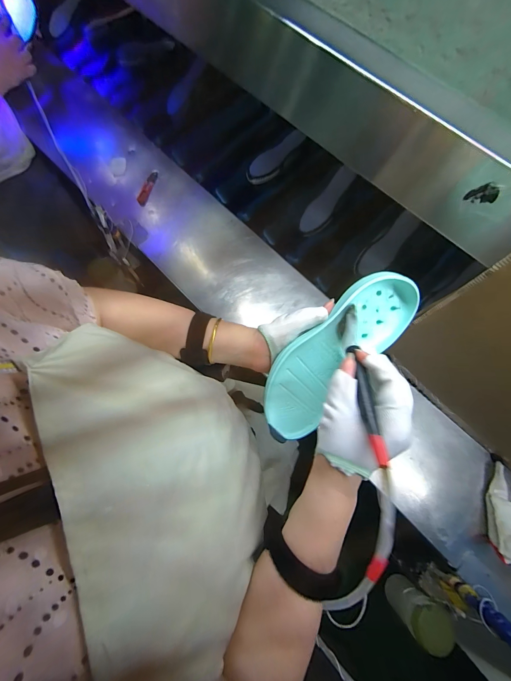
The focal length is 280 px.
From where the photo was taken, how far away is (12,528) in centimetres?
13.7

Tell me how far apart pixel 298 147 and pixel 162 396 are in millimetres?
792

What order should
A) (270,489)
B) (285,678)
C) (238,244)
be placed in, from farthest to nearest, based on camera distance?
(238,244) → (270,489) → (285,678)

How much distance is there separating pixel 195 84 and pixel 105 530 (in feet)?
3.69

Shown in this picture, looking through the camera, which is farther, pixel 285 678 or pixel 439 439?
pixel 439 439

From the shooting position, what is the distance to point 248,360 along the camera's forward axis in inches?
13.55

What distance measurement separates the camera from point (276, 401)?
12.79 inches

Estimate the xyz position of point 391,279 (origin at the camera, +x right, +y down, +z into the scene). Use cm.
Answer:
(14.7, -6.6, 29.9)

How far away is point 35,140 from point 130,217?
1.347 feet

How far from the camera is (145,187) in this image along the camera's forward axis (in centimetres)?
74.3

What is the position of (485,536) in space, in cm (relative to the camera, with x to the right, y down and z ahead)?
(42.5, 36.3, 51.4)

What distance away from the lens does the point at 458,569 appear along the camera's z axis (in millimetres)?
494

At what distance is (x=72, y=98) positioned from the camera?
81.2 cm

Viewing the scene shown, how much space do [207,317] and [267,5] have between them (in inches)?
13.16

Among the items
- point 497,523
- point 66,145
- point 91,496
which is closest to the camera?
point 91,496

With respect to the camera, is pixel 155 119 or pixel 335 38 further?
pixel 155 119

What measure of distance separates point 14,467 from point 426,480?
64.0cm

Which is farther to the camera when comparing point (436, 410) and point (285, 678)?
point (436, 410)

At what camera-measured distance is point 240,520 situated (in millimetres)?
239

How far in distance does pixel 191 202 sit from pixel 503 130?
2.125 feet

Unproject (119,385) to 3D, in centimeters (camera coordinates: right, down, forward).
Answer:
(-10.6, 3.5, 21.6)

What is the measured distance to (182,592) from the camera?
16.9cm

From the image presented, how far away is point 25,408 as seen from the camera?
0.563 feet
